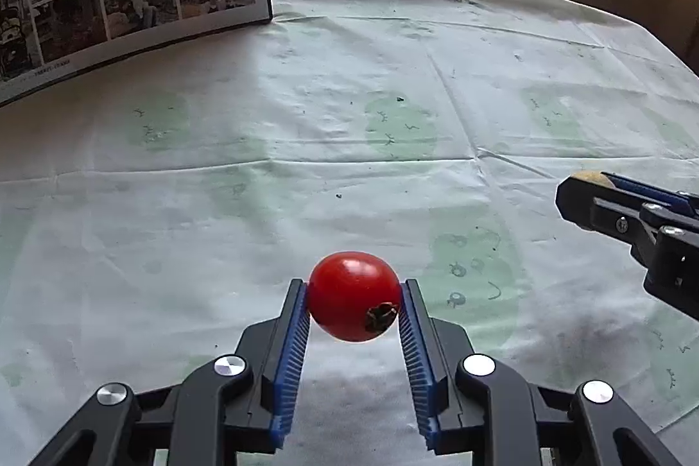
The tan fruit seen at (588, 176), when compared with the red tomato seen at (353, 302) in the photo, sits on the right.
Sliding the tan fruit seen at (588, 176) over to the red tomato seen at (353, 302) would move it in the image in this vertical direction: down.
